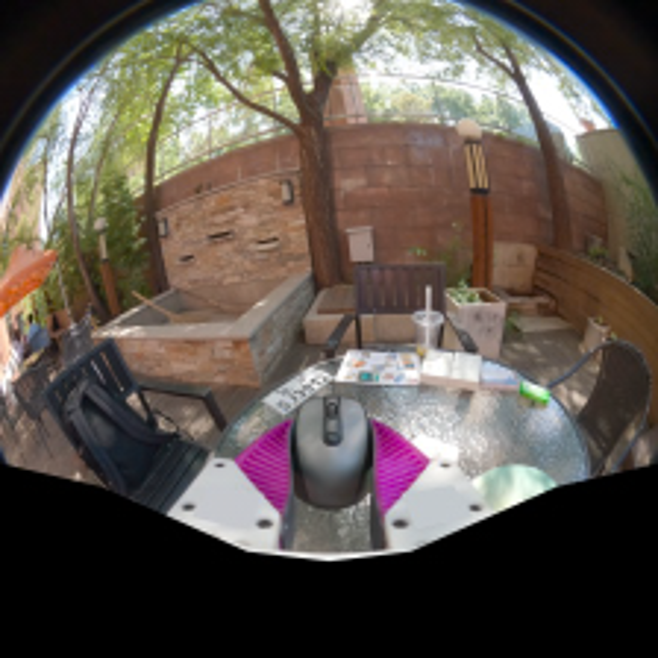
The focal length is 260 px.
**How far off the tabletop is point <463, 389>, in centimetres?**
0.0

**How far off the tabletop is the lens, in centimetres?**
38.8

